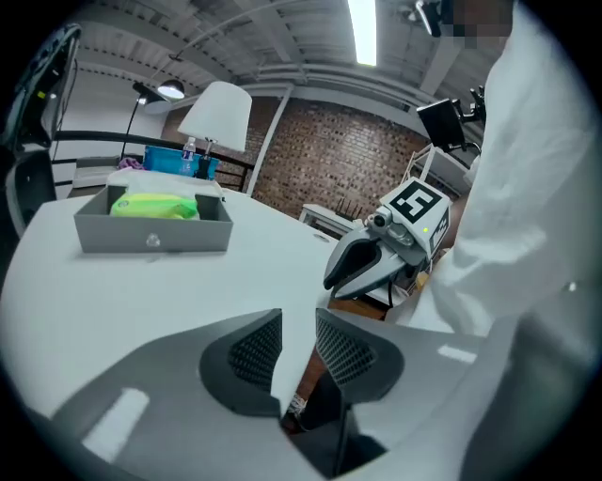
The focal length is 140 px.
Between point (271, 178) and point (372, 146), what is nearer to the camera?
point (372, 146)

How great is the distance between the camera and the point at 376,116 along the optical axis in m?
1.589

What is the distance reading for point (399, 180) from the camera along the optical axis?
1.714 meters

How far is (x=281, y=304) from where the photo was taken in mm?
182

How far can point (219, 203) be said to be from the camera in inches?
10.90

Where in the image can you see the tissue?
(153, 206)

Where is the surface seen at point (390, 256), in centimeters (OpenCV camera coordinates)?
(11.3, 2.0, 16.2)

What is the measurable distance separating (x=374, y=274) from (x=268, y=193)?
8.076ft

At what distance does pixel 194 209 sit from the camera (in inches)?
7.73

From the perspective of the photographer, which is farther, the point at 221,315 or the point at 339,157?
the point at 339,157

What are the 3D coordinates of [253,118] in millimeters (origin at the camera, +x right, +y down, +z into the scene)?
(-922, -2347, 2159)

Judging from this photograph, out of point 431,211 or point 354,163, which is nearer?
point 431,211

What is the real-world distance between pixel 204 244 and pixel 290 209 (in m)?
2.165

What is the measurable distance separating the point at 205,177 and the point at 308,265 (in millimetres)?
431

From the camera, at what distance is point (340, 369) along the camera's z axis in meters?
0.072

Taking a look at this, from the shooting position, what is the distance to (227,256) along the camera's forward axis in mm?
225

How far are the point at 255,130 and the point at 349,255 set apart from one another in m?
3.025

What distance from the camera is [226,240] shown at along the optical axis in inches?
8.99
